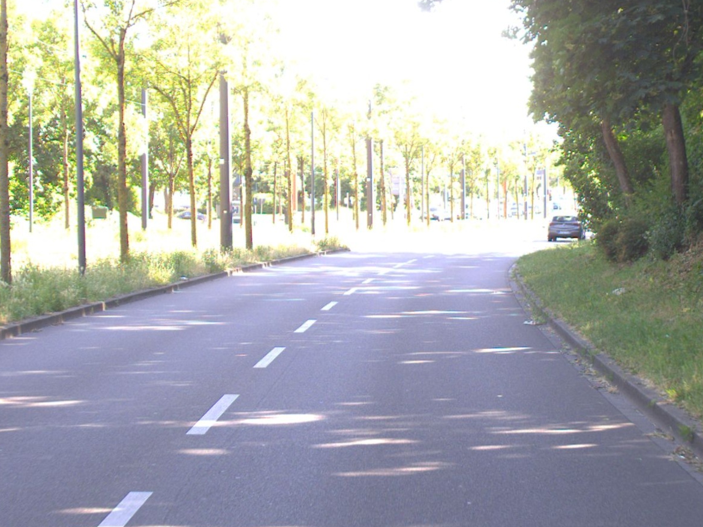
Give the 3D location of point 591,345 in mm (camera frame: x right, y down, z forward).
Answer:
(2656, 895, 22738)

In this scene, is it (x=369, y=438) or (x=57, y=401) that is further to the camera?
(x=57, y=401)

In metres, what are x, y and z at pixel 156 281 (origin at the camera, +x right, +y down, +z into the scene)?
(-3.45, 0.32, 36.38)

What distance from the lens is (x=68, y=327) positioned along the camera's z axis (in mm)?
26705

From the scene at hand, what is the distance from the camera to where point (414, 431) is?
14632 mm

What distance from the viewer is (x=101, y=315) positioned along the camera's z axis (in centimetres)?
2941

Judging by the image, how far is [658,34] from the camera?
82.3 feet

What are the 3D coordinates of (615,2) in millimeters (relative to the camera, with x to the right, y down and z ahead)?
(3396, -3341, 26315)

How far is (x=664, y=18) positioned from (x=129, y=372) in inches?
345

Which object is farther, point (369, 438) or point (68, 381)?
point (68, 381)

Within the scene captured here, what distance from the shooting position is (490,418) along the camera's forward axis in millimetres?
15456

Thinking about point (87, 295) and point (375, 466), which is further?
point (87, 295)

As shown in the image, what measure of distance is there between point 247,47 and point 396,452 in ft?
120

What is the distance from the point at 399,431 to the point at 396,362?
6.64 metres

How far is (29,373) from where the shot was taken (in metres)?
19.3

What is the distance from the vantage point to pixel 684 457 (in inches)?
518

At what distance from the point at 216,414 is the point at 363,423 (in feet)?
3.98

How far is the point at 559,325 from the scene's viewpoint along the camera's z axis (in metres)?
28.0

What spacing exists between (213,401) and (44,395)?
1467mm

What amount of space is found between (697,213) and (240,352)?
14.5 meters

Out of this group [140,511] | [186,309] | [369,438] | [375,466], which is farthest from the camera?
[186,309]

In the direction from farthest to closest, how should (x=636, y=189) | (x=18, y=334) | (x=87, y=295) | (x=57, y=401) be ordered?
1. (x=636, y=189)
2. (x=87, y=295)
3. (x=18, y=334)
4. (x=57, y=401)

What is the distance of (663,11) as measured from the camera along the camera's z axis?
2403cm
